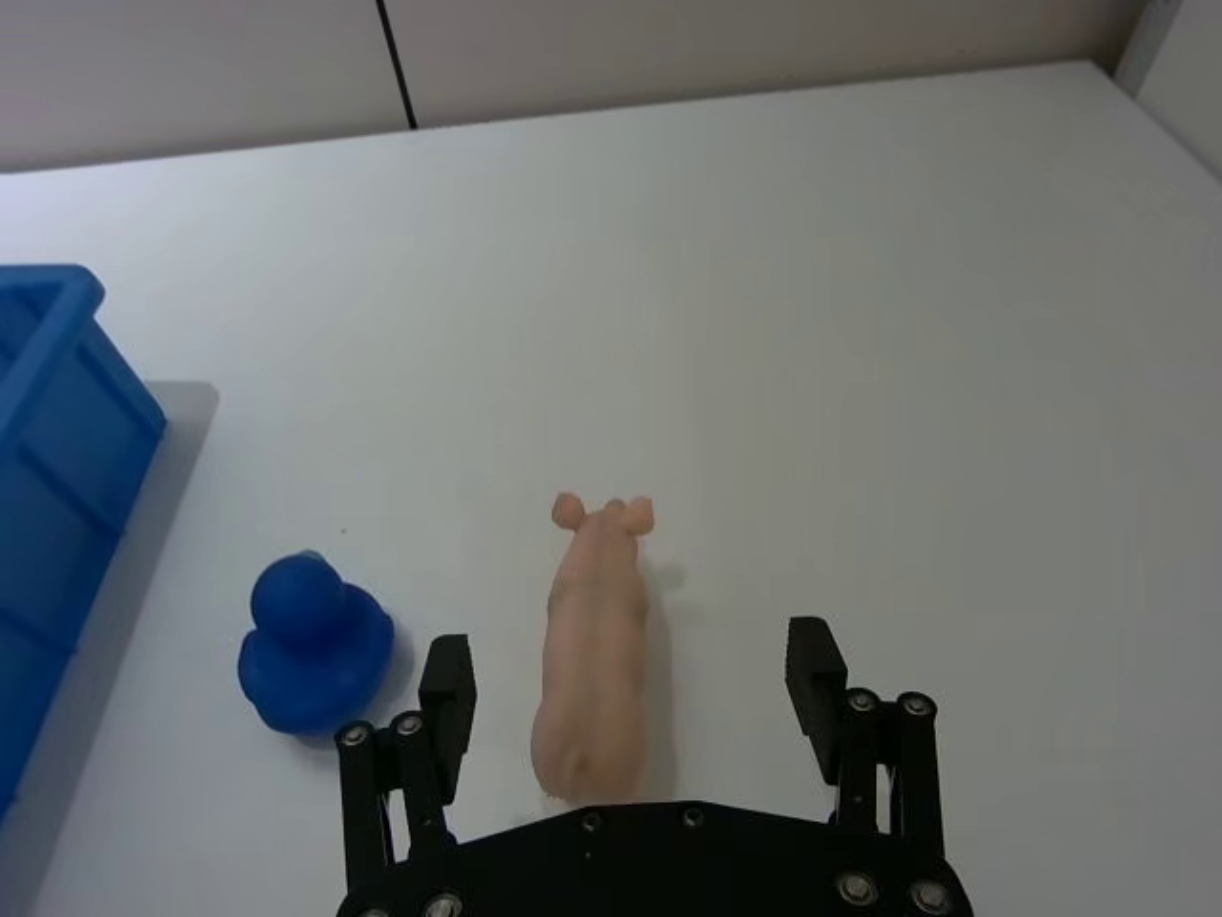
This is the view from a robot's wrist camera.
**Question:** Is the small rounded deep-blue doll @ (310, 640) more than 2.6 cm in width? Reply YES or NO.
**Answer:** YES

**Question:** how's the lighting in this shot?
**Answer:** a bit dim, but clear enough

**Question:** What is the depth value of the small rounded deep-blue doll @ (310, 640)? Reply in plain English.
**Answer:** Roughly 22 cm.

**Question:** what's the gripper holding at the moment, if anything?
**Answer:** it isn't holding anything.

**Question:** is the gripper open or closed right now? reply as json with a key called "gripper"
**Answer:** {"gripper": "open"}

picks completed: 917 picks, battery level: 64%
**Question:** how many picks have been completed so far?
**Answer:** 917 picks

